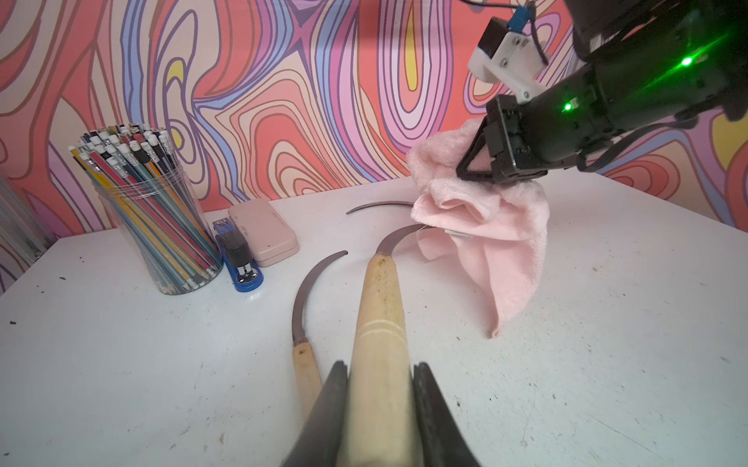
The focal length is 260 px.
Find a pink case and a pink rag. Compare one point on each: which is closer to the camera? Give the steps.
Pink case: pixel (269, 234), depth ≈ 40.4 cm
Pink rag: pixel (497, 216), depth ≈ 28.0 cm
Compare the depths: 28.0 < 40.4
Closer to the camera: pink rag
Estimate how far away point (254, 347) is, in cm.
29.0
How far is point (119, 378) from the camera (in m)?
0.266
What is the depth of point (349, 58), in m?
0.521
